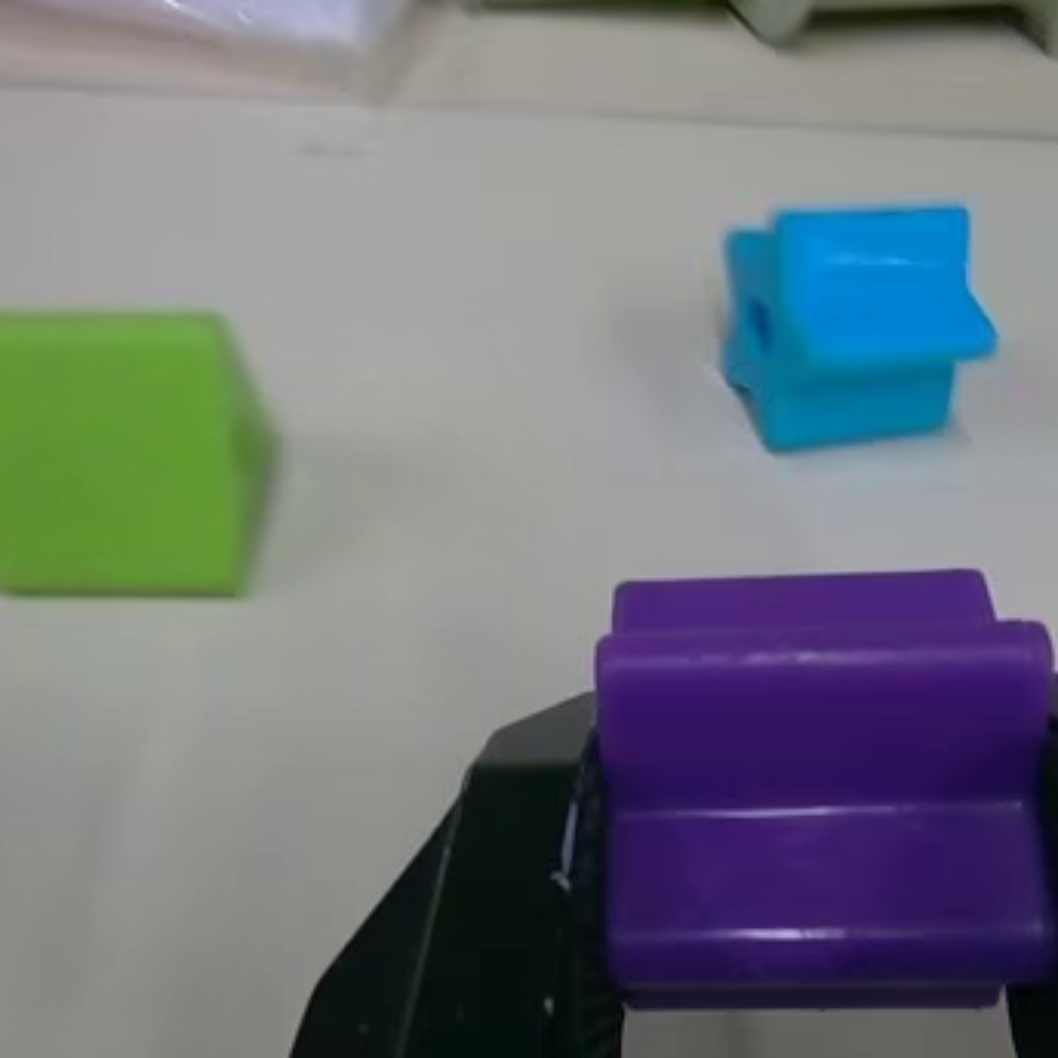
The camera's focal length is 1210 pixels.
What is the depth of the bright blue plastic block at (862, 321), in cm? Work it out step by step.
Physical size: about 3.8 cm
Edges: (726, 340), (979, 306)
Size in pixels = sqrt((979 - 726)^2 + (340 - 306)^2) = 255 px
Distance from the camera = focal length * physical size / size in pixels = 1210 * 3.8 / 255 = 18.0 cm
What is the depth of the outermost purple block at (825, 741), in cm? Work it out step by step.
Physical size: about 2.9 cm
Edges: (824, 577), (829, 1004)
Size in pixels = sqrt((829 - 824)^2 + (1004 - 577)^2) = 427 px
Distance from the camera = focal length * physical size / size in pixels = 1210 * 2.9 / 427 = 8.2 cm
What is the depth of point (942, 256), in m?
0.177
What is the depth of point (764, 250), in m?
0.178
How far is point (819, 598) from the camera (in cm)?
8.4
